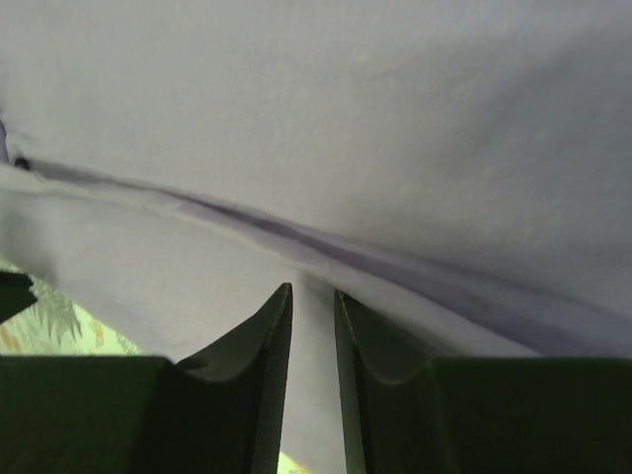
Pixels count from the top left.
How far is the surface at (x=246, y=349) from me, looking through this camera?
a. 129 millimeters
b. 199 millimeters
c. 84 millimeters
c
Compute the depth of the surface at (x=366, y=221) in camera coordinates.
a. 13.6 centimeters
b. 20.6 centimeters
a
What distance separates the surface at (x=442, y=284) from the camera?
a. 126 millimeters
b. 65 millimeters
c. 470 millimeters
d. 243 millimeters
a
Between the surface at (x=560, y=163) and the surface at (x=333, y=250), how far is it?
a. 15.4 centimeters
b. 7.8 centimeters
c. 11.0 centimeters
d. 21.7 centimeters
b
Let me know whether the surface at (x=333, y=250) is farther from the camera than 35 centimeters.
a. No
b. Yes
a
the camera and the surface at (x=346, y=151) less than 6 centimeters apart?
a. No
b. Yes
a
